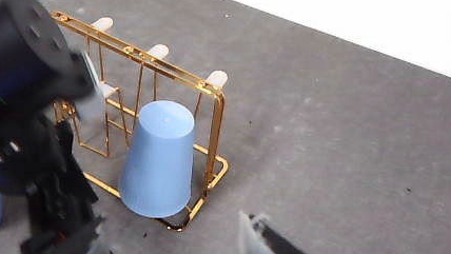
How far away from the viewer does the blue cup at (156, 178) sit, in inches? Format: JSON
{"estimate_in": 19}
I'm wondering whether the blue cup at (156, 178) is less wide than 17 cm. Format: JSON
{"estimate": true}
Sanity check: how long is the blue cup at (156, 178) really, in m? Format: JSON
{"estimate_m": 0.13}
